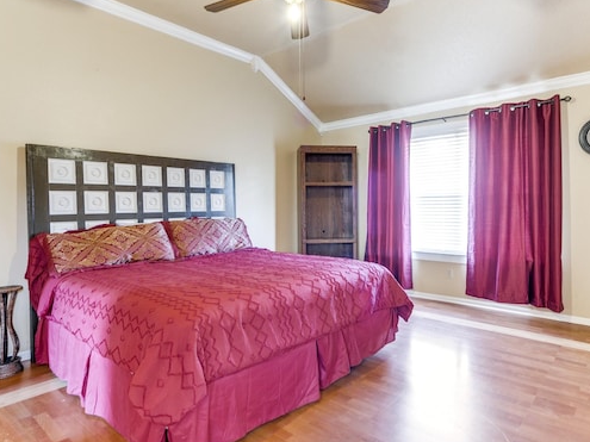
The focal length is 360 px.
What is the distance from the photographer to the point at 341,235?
4.83 m

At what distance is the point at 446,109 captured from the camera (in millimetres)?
4150

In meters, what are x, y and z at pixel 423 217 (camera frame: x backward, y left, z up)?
(-4.43, -1.63, 0.05)

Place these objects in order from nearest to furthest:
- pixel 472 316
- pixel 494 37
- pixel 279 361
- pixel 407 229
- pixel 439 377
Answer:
pixel 279 361
pixel 439 377
pixel 494 37
pixel 472 316
pixel 407 229

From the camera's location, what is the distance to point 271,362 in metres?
1.93

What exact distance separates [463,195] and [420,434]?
2.98 metres

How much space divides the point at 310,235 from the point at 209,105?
6.77 ft

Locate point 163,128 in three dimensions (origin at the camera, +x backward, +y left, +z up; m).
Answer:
(-3.58, 1.29, 0.92)

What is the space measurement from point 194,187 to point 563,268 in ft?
12.5

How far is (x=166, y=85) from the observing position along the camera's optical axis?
3.58m

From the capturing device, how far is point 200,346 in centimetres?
158

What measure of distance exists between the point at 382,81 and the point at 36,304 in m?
3.88

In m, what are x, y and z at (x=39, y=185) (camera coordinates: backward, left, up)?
(-2.77, 1.91, 0.27)

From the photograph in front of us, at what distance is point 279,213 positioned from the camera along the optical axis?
4791 millimetres

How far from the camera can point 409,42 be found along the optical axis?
341 centimetres

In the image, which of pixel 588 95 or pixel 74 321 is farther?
pixel 588 95

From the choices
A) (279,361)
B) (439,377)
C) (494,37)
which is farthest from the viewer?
(494,37)

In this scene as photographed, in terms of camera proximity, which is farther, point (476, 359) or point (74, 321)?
point (476, 359)

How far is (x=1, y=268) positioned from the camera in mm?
2717

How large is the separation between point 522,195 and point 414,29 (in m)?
1.96

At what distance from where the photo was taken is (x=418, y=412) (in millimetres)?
2022

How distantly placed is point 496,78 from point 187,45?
3198 mm

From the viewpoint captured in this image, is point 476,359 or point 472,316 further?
point 472,316
